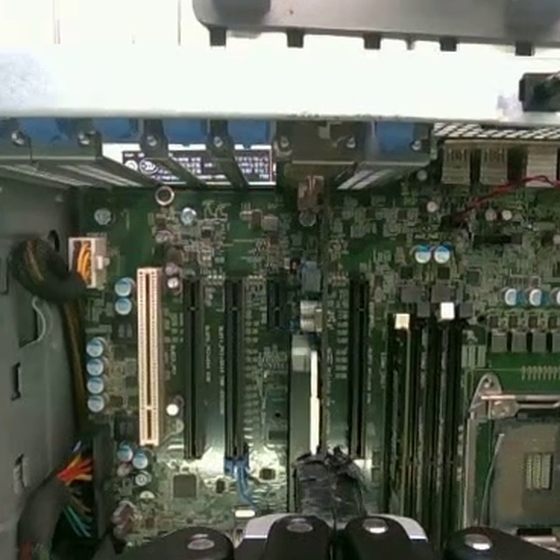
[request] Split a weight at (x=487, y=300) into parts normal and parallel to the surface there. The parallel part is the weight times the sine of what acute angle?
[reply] 6 degrees
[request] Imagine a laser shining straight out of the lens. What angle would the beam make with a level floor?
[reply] 88 degrees
